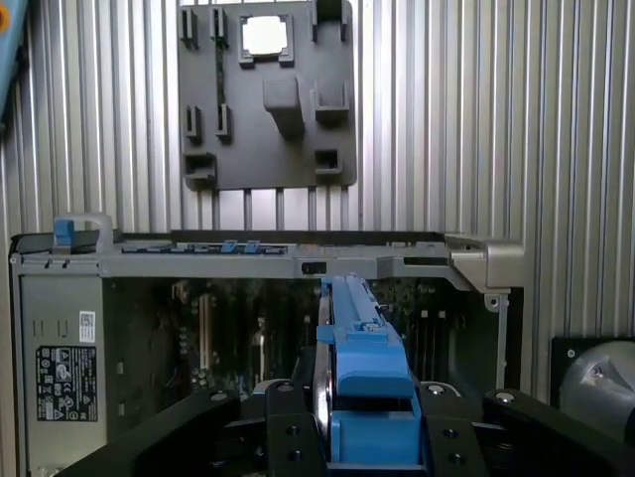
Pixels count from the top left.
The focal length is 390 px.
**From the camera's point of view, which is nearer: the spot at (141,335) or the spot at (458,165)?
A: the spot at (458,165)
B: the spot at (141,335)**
B

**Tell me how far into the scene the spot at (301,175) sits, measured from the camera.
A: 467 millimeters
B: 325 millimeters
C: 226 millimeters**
A

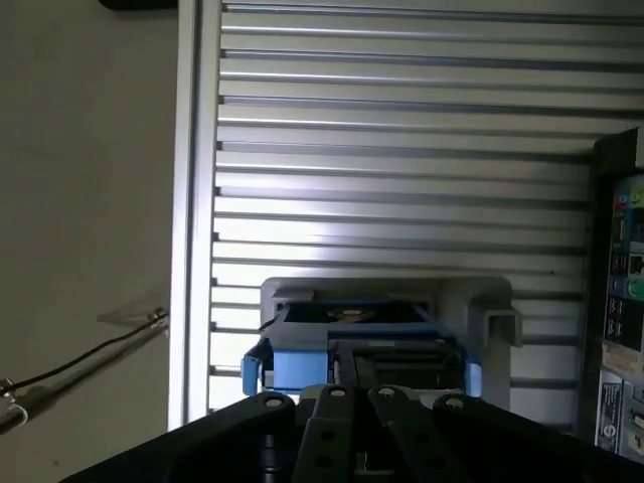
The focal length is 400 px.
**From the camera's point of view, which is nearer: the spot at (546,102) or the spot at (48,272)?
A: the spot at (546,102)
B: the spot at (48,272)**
A

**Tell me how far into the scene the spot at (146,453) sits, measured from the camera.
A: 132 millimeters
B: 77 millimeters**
B

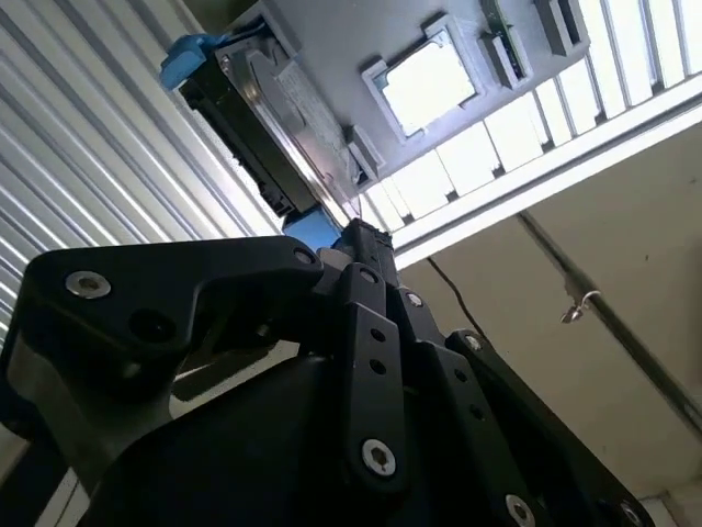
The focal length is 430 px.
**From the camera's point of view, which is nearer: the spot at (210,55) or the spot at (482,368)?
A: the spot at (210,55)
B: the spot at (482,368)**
B

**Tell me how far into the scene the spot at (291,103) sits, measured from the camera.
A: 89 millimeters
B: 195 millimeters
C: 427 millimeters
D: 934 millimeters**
B

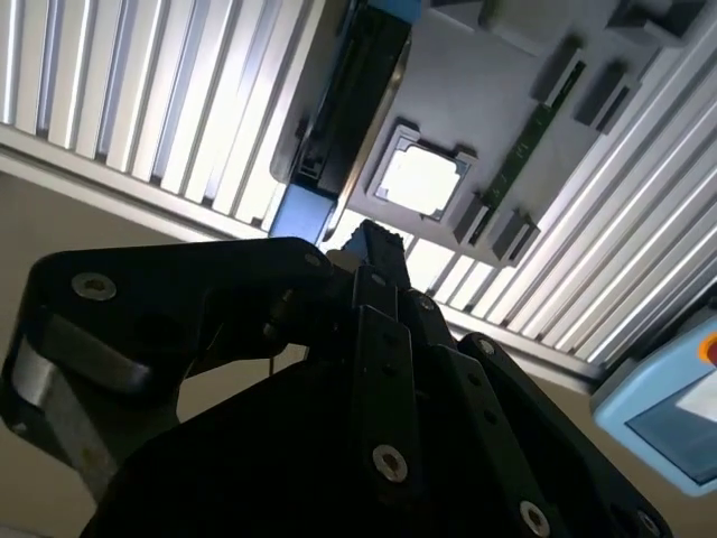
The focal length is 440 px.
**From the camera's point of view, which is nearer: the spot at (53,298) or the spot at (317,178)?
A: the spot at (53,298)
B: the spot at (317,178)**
A

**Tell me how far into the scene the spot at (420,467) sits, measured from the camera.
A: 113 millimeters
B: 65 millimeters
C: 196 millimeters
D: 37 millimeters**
B

